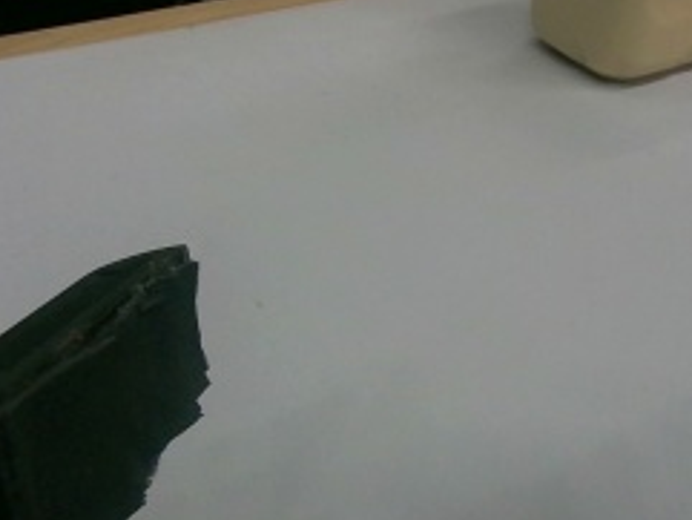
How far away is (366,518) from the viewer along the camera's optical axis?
0.15 metres

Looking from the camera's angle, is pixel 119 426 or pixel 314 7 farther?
pixel 314 7

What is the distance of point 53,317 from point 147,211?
0.18 m

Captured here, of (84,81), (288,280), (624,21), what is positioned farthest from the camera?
(84,81)

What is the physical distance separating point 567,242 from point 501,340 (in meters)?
0.05

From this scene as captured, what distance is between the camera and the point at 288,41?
36.1 cm

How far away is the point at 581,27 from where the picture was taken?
288mm

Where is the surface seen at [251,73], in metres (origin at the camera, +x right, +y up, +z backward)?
(-0.048, 0.097, -0.335)

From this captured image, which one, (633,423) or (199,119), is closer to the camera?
(633,423)

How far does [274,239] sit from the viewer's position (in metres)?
0.23

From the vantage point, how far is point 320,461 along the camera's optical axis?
16.3cm

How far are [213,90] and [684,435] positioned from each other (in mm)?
264

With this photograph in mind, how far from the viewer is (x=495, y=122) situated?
27.6 cm

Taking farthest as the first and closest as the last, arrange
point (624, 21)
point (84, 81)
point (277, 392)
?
point (84, 81) → point (624, 21) → point (277, 392)

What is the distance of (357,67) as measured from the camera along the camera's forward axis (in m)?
0.33

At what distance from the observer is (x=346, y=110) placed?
297 mm

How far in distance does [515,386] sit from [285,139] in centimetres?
16.0

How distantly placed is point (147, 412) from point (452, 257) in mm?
148

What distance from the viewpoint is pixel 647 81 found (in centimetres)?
29.3

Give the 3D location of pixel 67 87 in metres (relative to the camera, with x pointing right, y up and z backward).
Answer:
(-0.138, 0.087, -0.339)

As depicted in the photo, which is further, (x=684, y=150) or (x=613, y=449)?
(x=684, y=150)

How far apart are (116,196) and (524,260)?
6.31 inches

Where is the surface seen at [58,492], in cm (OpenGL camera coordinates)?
(-2.8, -2.3, -6.6)
